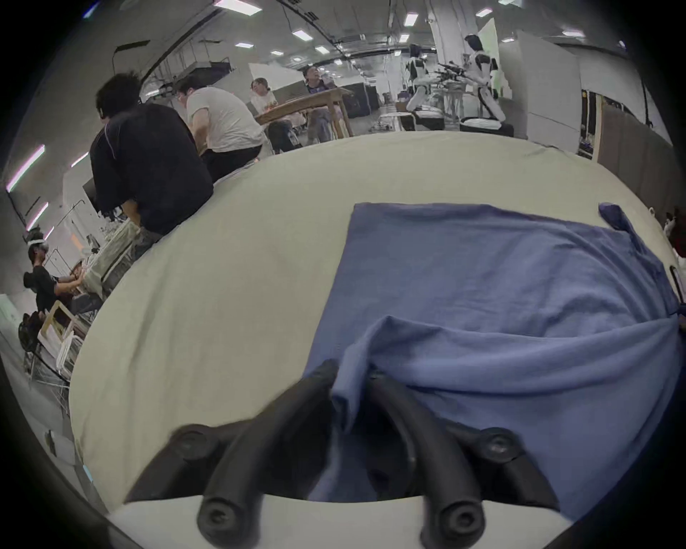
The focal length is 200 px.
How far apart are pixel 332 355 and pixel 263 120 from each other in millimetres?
1763

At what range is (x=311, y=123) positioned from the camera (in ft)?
5.559

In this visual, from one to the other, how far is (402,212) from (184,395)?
297 mm

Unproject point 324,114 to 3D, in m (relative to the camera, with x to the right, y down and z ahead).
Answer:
(-0.203, -1.686, 1.697)

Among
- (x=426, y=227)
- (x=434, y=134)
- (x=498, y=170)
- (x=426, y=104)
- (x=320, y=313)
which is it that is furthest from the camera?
(x=426, y=104)

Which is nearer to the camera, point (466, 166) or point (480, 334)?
point (480, 334)

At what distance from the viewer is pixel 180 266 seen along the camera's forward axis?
29.0 cm

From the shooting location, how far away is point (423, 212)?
0.214m

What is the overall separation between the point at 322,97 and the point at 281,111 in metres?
0.322

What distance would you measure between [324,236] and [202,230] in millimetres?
331

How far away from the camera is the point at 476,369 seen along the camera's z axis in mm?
94

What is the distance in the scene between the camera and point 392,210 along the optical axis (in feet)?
0.753

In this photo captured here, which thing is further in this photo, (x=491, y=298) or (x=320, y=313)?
(x=320, y=313)

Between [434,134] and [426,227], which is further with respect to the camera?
[434,134]

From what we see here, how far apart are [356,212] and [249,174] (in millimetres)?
601

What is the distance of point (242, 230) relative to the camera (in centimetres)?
30.4

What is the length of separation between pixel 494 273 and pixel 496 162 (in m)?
0.357

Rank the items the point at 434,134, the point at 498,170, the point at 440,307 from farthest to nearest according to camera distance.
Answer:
the point at 434,134 → the point at 498,170 → the point at 440,307

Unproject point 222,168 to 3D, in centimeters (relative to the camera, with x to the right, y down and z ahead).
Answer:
(-75.1, -66.1, 100.8)

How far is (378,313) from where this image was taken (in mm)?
150

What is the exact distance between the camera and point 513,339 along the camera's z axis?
0.319 feet

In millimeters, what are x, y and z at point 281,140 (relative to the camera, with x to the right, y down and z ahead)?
(-703, -1511, 1893)

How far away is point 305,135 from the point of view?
6.022 ft
